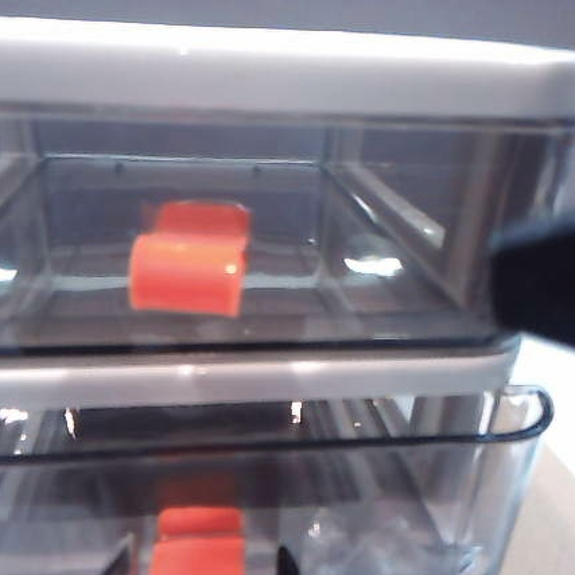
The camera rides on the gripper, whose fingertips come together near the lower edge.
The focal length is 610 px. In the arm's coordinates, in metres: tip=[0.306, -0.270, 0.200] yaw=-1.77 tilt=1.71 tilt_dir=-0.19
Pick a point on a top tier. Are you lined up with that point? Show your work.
Top tier: pixel (364, 243)
Spot straight below the gripper: (207, 569)
Error right in the image ≈ 0.024 m
Error up in the image ≈ 0.029 m
Image right, in the arm's axes = (cos(yaw), sin(yaw)) = (cos(-1.77), sin(-1.77)) = (-0.198, -0.980)
Image up, in the arm's axes = (-sin(yaw), cos(yaw)) = (0.980, -0.198)
Move = error right · image right + error up · image up = 0.024 · (-0.198, -0.980) + 0.029 · (0.980, -0.198) = (0.024, -0.029) m
Goal = tip + move = (0.306, -0.270) + (0.024, -0.029) = (0.330, -0.299) m
Length of the move = √(0.024² + (-0.029)²) = 0.038 m
Lined up (within 0.02 m)? 0.038 ≥ 0.02, so no
